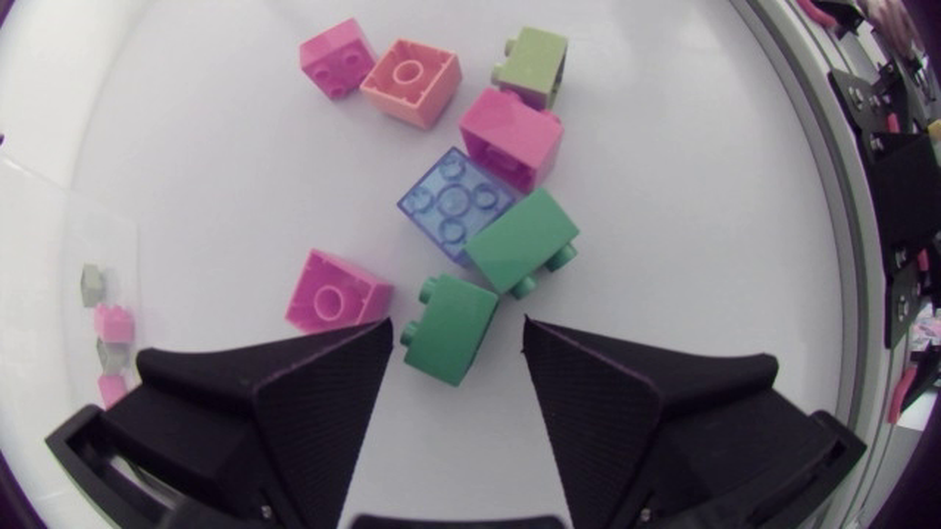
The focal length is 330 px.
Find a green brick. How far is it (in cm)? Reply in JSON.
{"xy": [446, 331], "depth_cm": 9.8}
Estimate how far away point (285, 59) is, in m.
0.172
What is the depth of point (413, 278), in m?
0.134
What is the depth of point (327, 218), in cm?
14.6
